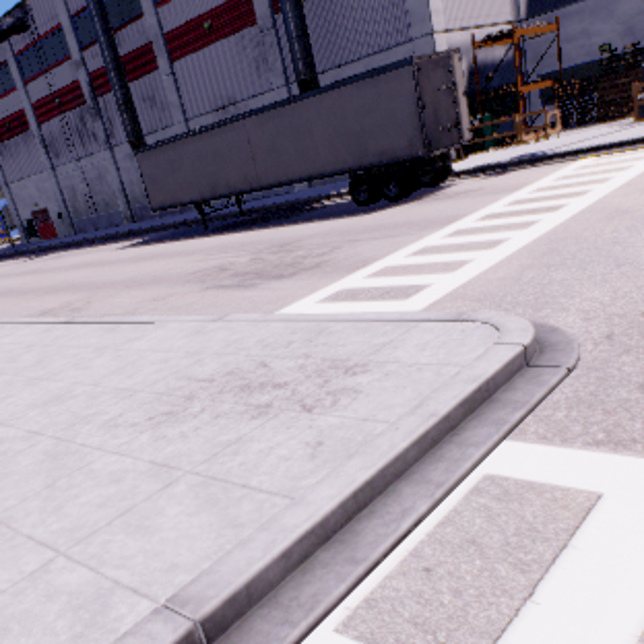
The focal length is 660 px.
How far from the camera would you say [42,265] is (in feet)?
110

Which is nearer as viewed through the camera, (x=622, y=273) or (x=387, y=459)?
(x=387, y=459)

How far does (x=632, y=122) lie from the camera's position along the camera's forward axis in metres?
27.4

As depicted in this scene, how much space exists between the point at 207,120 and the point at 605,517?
36828mm

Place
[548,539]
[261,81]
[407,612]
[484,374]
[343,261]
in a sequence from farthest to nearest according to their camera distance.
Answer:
[261,81], [343,261], [484,374], [548,539], [407,612]

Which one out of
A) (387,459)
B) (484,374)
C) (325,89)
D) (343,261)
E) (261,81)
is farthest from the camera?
(261,81)

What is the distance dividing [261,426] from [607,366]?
3255 millimetres

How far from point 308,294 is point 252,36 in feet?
84.5

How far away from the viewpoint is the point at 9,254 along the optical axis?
4868cm

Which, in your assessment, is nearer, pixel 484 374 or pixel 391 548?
pixel 391 548

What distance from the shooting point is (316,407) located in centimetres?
618

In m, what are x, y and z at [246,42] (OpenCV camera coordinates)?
(-3.89, -13.55, 34.49)

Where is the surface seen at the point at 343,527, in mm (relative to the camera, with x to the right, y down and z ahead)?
(144, 1439, 4463)

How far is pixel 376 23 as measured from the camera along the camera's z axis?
29929mm

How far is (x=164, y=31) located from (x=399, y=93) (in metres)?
21.7

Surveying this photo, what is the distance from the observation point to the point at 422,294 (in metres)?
10.4

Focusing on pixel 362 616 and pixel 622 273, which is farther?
pixel 622 273

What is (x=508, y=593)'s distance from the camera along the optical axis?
364 cm

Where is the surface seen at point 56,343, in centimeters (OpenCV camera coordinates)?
(-494, 44, 1191)

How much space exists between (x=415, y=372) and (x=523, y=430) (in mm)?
1324

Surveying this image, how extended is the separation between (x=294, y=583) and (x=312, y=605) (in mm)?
272

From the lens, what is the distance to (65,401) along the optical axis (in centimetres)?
821

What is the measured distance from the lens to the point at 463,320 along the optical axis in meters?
7.74
